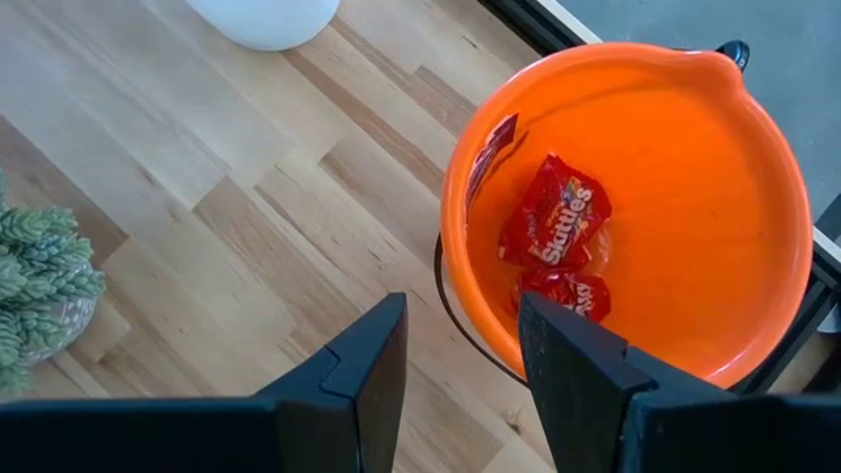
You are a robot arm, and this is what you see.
nearest to the jaws — the red packet located at (561, 212) or the orange bucket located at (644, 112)? Answer in a sentence.

The hand is nearer to either the red packet located at (561, 212) or the orange bucket, and that one is the orange bucket.

